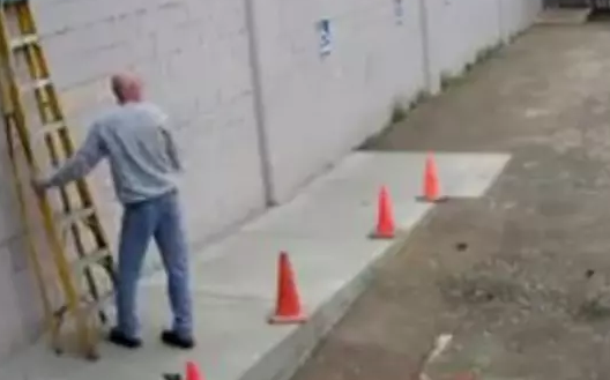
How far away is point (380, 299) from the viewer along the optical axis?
30.2ft

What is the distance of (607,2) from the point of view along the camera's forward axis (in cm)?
3076

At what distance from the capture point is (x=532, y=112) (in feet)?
56.4

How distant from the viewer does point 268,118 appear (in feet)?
38.1

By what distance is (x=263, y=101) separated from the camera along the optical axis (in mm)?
11521

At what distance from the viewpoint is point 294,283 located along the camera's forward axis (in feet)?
27.3

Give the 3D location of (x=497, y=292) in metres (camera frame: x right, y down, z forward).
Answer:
(1.34, 0.72, 9.26)

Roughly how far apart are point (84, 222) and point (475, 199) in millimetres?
5027

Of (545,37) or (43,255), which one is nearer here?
(43,255)

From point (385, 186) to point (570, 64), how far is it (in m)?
10.4

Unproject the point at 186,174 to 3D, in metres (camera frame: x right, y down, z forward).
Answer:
(-0.88, -0.11, 9.98)

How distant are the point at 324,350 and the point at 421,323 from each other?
79 cm

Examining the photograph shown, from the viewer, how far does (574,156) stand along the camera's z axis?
14.1 m

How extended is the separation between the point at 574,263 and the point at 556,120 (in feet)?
22.2

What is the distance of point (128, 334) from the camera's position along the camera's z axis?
757 centimetres

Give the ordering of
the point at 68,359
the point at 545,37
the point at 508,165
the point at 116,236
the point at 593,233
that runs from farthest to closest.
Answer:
1. the point at 545,37
2. the point at 508,165
3. the point at 593,233
4. the point at 116,236
5. the point at 68,359

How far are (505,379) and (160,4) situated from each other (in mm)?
3848

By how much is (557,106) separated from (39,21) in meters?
10.6

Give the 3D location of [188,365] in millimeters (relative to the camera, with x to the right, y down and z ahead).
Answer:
(-594, 901, 6895)

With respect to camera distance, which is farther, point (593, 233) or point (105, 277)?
point (593, 233)

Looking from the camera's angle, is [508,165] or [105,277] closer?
[105,277]

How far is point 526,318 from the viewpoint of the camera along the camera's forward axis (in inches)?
342

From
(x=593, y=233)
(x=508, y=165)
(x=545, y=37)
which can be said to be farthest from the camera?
(x=545, y=37)
